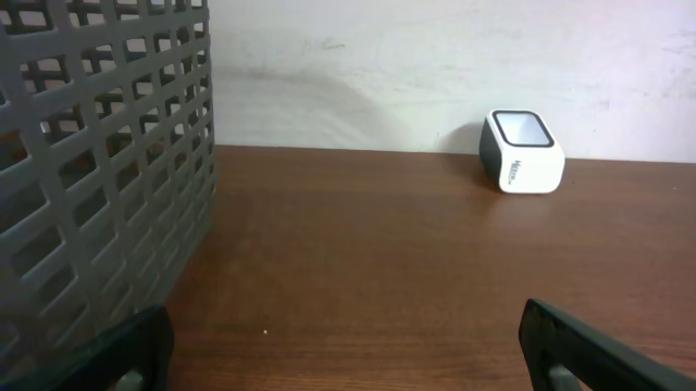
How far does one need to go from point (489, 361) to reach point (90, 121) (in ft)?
1.03

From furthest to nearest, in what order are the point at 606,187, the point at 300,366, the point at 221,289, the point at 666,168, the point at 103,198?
the point at 666,168 → the point at 606,187 → the point at 221,289 → the point at 300,366 → the point at 103,198

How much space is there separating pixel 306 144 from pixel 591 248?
0.45 m

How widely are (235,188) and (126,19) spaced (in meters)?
0.31

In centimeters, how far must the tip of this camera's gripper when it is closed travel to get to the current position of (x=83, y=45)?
18.5

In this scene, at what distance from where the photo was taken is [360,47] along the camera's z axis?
21.57 inches

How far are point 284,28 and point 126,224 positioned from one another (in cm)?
41.6

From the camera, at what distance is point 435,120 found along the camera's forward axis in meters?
0.60

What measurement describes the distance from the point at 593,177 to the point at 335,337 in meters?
0.51

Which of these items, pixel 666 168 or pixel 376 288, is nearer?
pixel 376 288

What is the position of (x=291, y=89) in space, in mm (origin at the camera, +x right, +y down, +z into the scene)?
(-94, -178, 584)

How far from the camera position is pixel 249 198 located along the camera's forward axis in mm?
475

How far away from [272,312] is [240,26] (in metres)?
0.44

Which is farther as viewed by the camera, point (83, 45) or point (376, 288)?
point (376, 288)

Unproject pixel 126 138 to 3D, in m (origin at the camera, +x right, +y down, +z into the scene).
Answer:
(-0.141, -0.037, 0.222)

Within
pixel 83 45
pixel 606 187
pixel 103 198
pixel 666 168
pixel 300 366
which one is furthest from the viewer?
pixel 666 168

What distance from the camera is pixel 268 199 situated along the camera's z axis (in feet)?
1.55

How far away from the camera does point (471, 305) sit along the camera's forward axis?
0.33m

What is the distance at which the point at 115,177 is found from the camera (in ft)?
0.70

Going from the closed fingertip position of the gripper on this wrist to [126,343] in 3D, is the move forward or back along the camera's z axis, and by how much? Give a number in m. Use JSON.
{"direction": "back", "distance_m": 0.020}

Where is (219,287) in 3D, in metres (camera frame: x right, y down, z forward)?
(-0.123, 0.086, 0.334)

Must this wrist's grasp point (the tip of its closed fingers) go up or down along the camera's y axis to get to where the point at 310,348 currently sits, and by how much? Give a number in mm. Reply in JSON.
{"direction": "down", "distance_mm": 87}

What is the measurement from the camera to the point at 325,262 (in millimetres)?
371

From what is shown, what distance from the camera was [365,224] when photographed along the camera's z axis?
0.43 metres

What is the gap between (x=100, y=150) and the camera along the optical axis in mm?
195

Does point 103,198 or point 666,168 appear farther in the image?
point 666,168

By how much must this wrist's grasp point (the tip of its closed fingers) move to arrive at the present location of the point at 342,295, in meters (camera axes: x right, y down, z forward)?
(-0.006, 0.059, 0.235)
